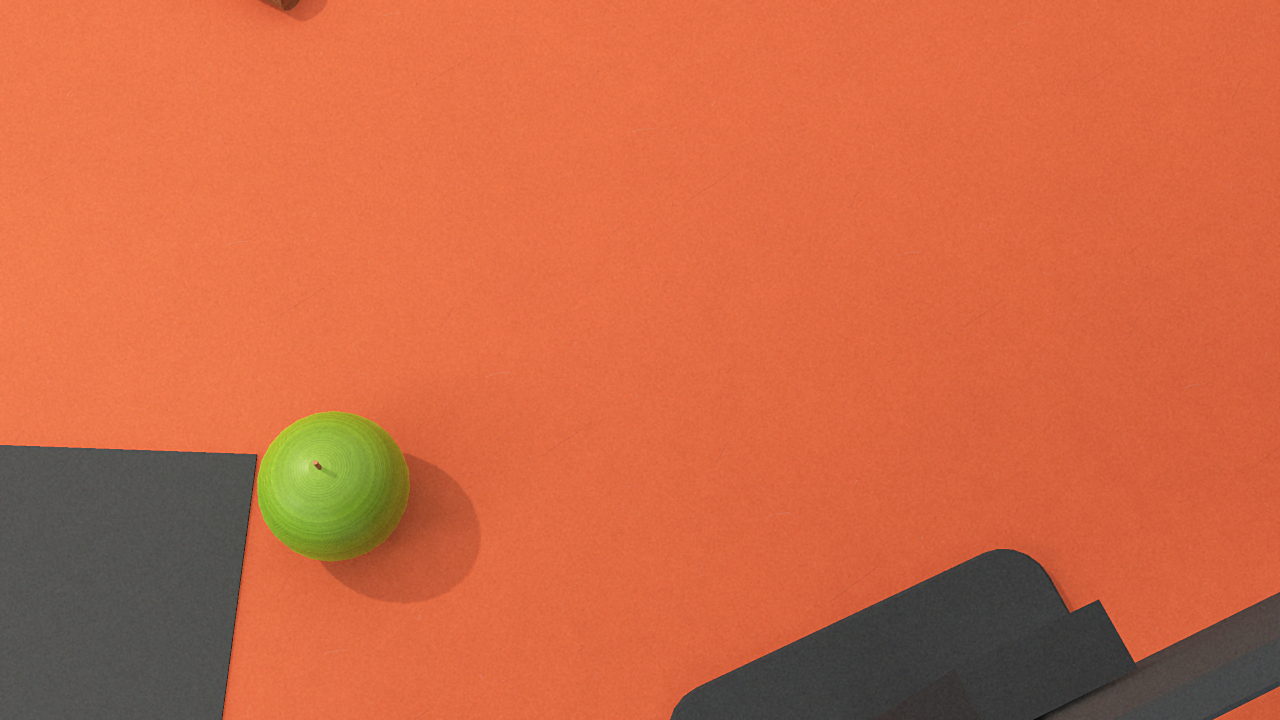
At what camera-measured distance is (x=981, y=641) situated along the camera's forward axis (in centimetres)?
73.8

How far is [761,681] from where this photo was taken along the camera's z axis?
73.1cm

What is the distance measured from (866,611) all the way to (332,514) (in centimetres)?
27.9

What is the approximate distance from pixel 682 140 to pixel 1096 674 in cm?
46.4

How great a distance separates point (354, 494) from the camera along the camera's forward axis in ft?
2.316

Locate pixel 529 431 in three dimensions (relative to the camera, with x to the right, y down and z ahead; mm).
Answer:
(-61, 40, 786)

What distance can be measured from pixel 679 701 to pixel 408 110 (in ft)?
1.257

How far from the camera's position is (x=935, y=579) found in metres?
0.748

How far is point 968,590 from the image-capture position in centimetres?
74.6

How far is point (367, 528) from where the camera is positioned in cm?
71.4

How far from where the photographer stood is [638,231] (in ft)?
2.714

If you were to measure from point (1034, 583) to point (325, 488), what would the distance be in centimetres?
37.0

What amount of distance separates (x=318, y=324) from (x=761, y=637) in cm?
30.4

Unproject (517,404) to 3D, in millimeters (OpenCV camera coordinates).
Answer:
(-68, 25, 792)

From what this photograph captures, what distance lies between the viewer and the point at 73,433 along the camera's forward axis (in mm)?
786

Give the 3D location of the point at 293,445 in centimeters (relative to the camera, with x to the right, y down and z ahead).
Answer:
(-17.4, 4.3, 71.4)

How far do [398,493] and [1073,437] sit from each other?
0.369m

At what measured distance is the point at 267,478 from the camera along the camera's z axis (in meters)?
0.714

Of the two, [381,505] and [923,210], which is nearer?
[381,505]

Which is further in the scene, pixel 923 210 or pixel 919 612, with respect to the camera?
pixel 923 210
